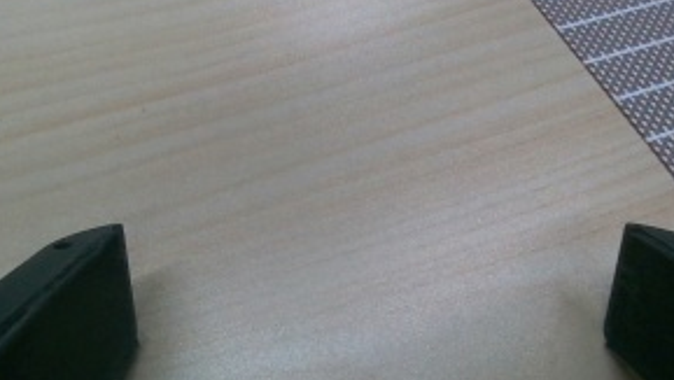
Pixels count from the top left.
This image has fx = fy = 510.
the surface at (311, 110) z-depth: 12 centimeters
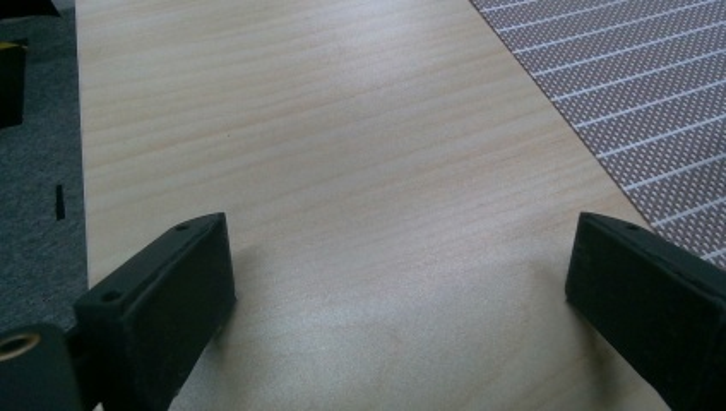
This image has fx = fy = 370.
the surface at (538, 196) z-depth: 11 centimeters
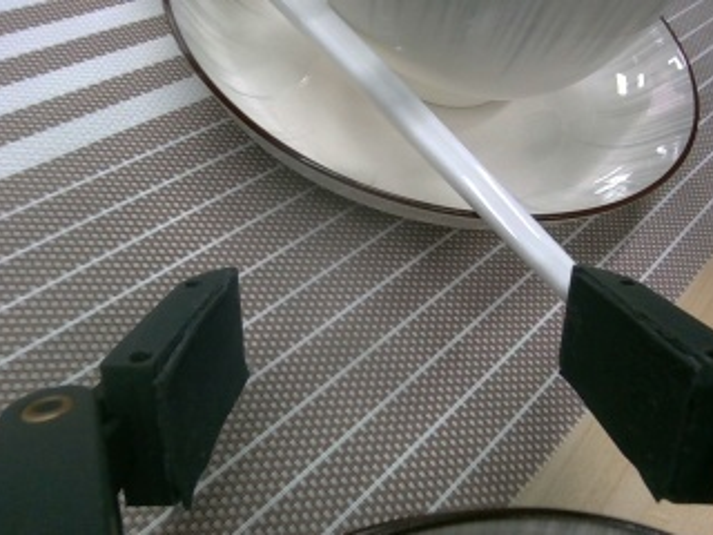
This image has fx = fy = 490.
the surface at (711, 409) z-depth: 6 centimeters
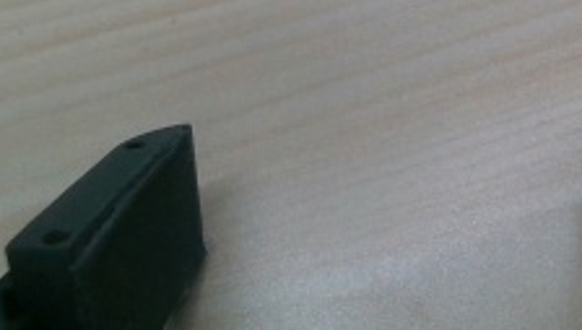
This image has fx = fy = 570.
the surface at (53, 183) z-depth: 12 centimeters
